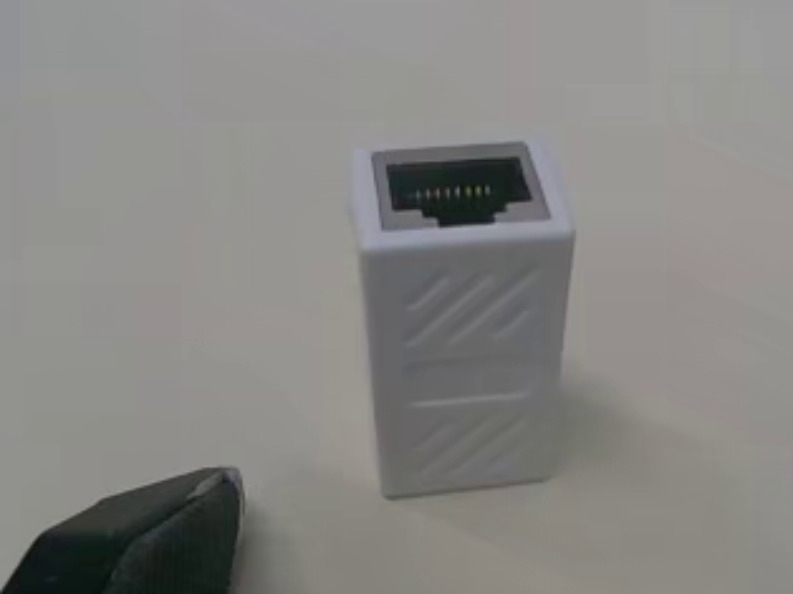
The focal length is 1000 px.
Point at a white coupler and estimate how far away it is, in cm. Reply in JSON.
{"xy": [460, 317], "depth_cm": 9.3}
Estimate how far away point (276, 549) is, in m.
0.105
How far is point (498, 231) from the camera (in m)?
0.089
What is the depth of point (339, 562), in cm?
10.4
